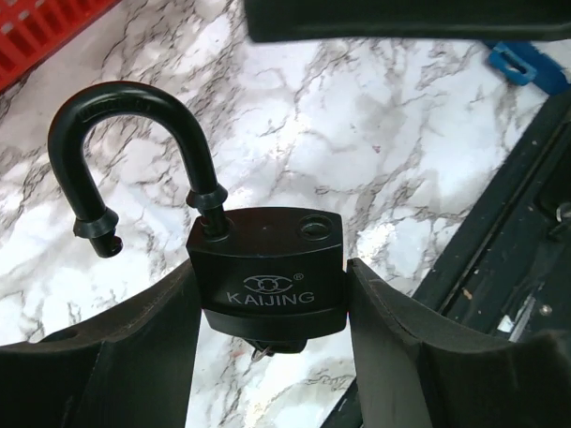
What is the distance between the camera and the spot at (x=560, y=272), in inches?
13.8
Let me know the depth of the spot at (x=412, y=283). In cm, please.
32.8
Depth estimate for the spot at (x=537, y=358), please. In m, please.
0.036
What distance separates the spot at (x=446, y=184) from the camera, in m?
0.351
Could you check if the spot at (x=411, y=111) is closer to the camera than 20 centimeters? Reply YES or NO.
NO
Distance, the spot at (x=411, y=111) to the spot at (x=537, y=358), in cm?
35.7
